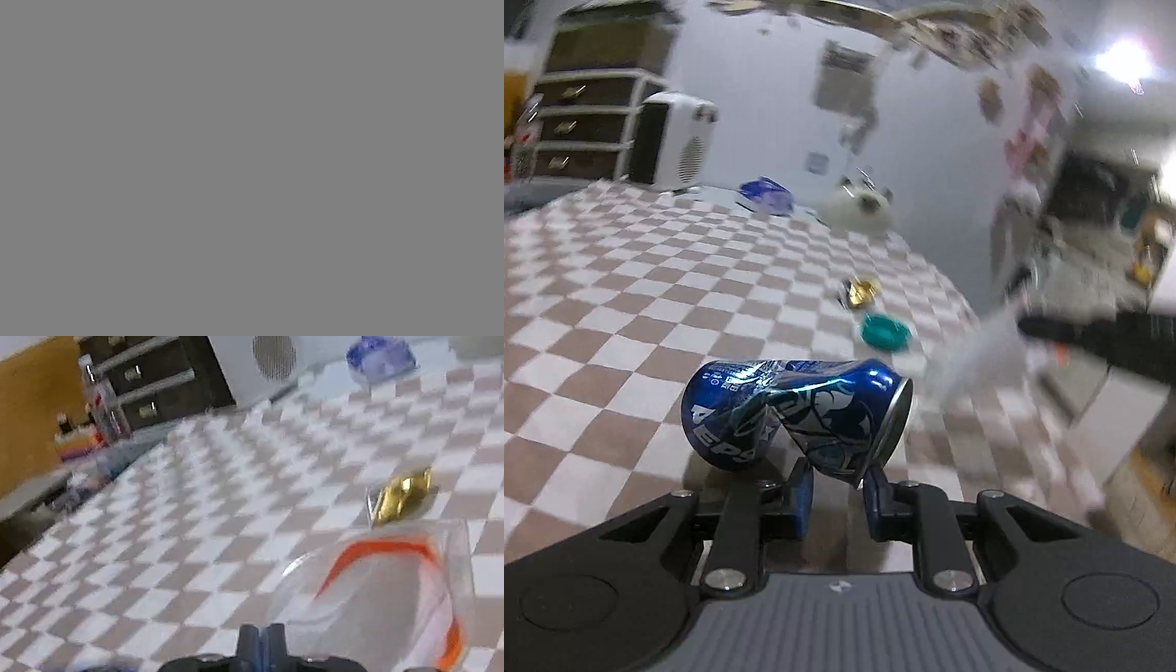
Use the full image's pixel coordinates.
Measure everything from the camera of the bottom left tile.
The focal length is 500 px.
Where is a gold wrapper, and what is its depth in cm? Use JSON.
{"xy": [402, 493], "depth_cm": 36.6}
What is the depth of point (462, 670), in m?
0.22
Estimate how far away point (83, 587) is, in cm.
49.8
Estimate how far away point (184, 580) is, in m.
0.43
